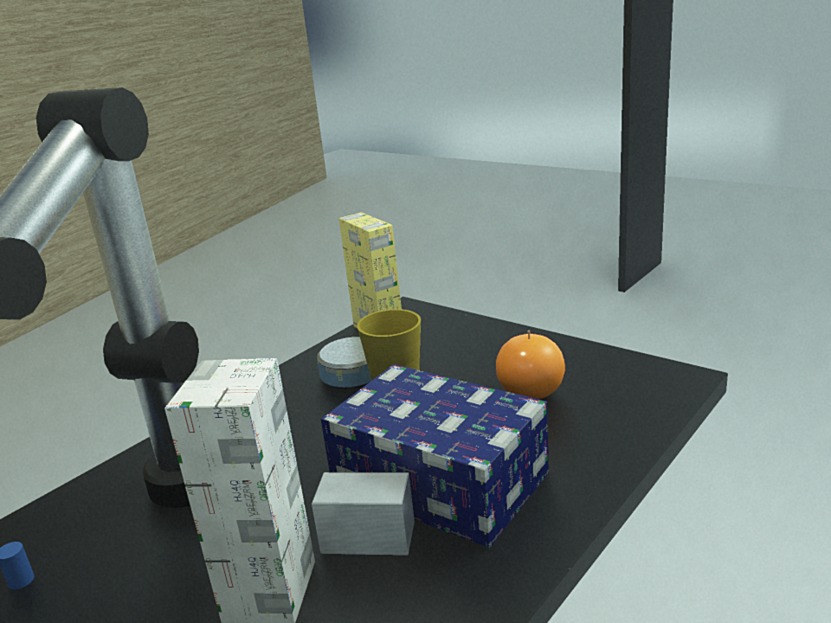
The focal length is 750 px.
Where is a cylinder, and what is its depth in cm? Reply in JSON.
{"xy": [16, 565], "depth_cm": 66.0}
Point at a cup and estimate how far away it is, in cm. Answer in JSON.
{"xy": [390, 345], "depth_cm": 86.0}
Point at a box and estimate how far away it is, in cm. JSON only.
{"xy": [445, 446], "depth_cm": 66.2}
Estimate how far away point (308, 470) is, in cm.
79.3
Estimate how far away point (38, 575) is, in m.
0.68
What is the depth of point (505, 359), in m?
0.86
